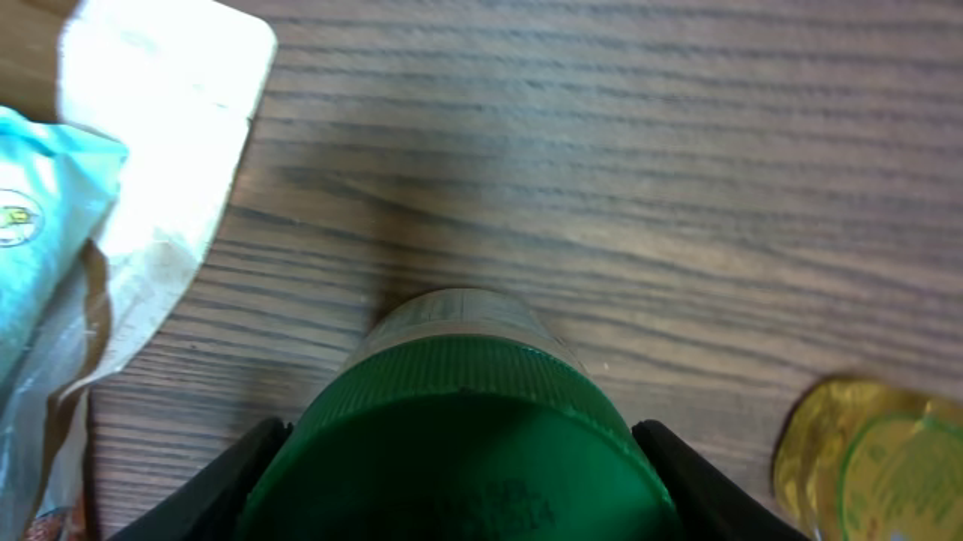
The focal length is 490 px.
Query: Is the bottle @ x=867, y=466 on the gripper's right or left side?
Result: Right
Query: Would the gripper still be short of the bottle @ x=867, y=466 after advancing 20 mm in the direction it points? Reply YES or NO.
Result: YES
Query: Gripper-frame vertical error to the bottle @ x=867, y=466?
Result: Down 40 mm
